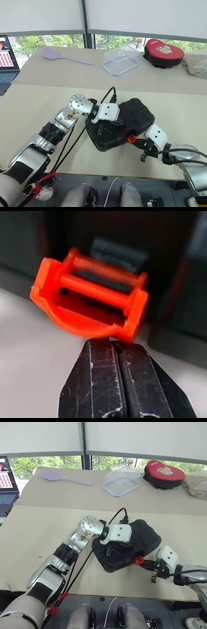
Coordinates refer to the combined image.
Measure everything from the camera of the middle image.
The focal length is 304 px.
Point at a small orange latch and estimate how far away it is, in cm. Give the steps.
Pixel: (90, 297)
Opposite edges: (36, 278), (142, 315)
Size in the image = sqrt((142 - 36)^2 + (315 - 278)^2) = 112 px
Real size: about 2.8 cm
Depth = focal length * real size / size in the image = 304 * 2.8 / 112 = 7.6 cm
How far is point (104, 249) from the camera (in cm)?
7.7
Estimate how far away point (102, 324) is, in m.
0.078
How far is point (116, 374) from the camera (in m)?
0.072
